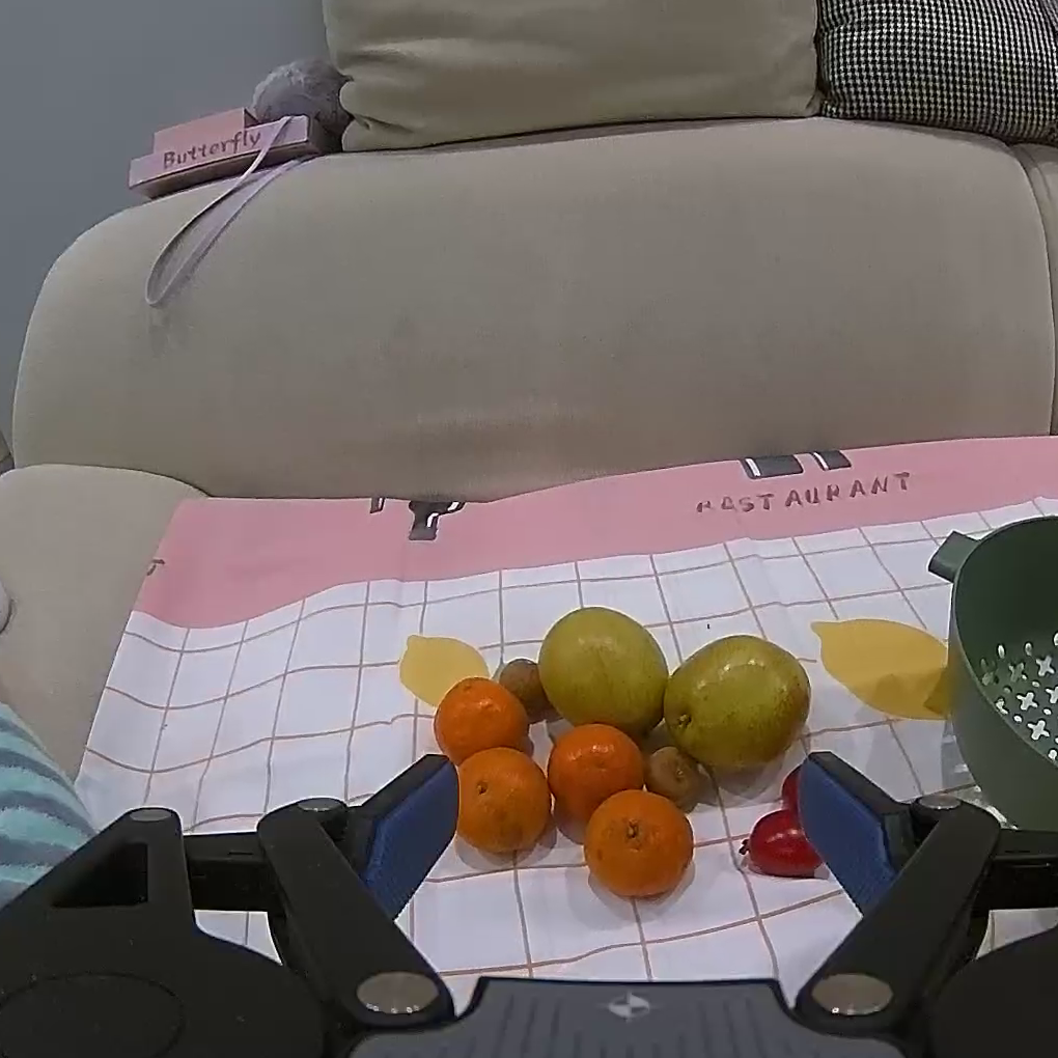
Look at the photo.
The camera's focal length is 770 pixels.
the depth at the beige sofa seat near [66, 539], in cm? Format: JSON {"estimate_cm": 48}
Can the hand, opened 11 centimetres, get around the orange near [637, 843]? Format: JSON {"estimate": true}
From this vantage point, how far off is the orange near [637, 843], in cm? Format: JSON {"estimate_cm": 29}
